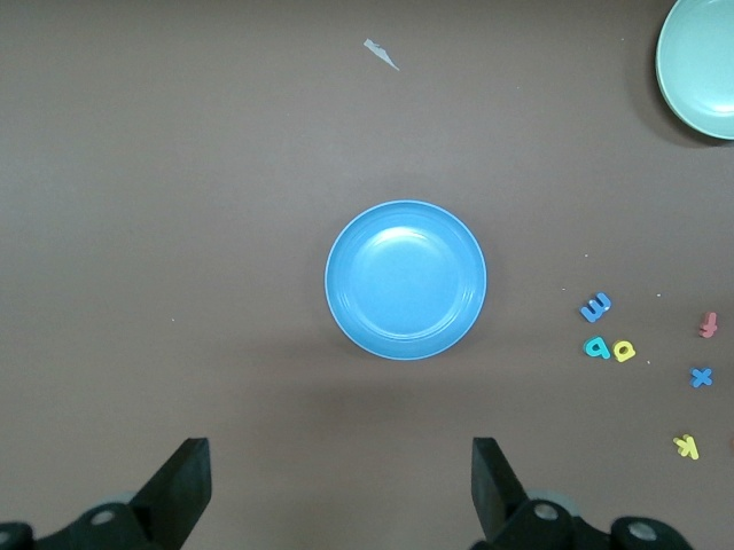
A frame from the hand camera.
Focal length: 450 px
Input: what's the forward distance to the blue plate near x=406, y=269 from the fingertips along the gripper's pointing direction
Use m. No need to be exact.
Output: Approximately 0.40 m.
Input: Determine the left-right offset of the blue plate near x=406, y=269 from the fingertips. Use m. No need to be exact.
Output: Right by 0.05 m.
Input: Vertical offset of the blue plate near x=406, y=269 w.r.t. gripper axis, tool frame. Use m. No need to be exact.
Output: Up by 0.04 m.
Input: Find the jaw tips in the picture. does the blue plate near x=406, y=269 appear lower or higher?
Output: Higher.
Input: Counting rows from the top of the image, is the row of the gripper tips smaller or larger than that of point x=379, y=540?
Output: Smaller.
